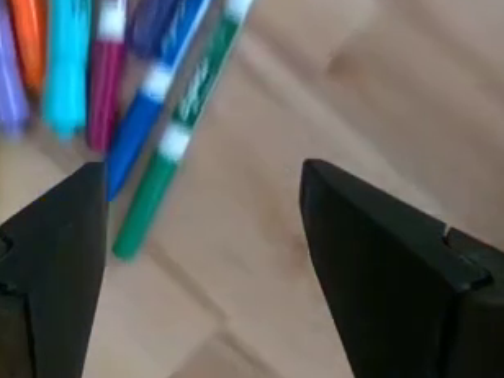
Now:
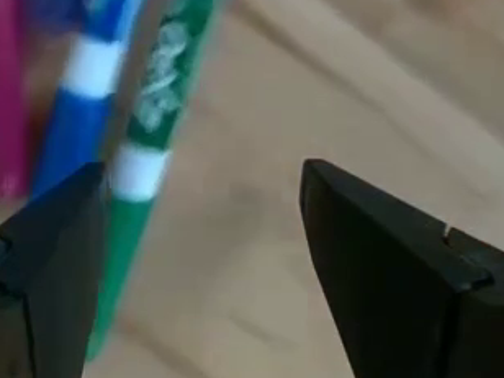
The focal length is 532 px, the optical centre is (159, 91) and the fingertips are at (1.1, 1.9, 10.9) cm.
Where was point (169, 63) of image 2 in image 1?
[198, 83]
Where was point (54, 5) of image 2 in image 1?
[144, 47]
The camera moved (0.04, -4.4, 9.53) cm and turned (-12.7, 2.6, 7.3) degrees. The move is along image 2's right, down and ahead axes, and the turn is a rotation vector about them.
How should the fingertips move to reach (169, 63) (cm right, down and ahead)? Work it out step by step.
Same point in image 1: (198, 83)
Lens distortion: small
Without the rotation = (198, 83) rotated by (12.7, -2.6, -7.3) degrees = (166, -40)
Parallax in y = -40 - 63 = -103 px
Pixels from centre = -40 - 91 = -131 px
Depth = (focal length * move down - pixels from centre * move ahead) / parallax = (532 * (-4.4) - (-131) * 9.53) / (-103) = (-2340.8 - (-1248.43)) / (-103) = -1092.37 / (-103) = 10.6 cm
Right of the camera = (x - centre x) * depth / focal length = (169 - 159) * 10.6 / 532 = 0.2 cm
Down from the camera = (y - centre y) * depth / focal length = (63 - 91) * 10.6 / 532 = -0.6 cm
Offset = (right, down, depth) - fingertips = (0.2, -0.6, 10.6) - (1.1, 1.9, 10.9) = (-0.9, -2.5, -0.3) cm
If I closed now, would that point be between the fingertips? no
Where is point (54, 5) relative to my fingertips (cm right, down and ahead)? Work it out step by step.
Same point in image 1: (144, 47)
Lens distortion: small
Without the rotation = (144, 47) rotated by (12.7, -2.6, -7.3) degrees = (105, -72)
Parallax in y = -72 - 5 = -77 px
Pixels from centre = -72 - 91 = -163 px
Depth = (focal length * move down - pixels from centre * move ahead) / parallax = (532 * (-4.4) - (-163) * 9.53) / (-77) = (-2340.8 - (-1553.39)) / (-77) = -787.41 / (-77) = 10.2 cm
Right of the camera = (x - centre x) * depth / focal length = (54 - 159) * 10.2 / 532 = -2.0 cm
Down from the camera = (y - centre y) * depth / focal length = (5 - 91) * 10.2 / 532 = -1.6 cm
Offset = (right, down, depth) - fingertips = (-2.0, -1.6, 10.2) - (1.1, 1.9, 10.9) = (-3.1, -3.5, -0.7) cm
If I closed now, would that point be between the fingertips? no
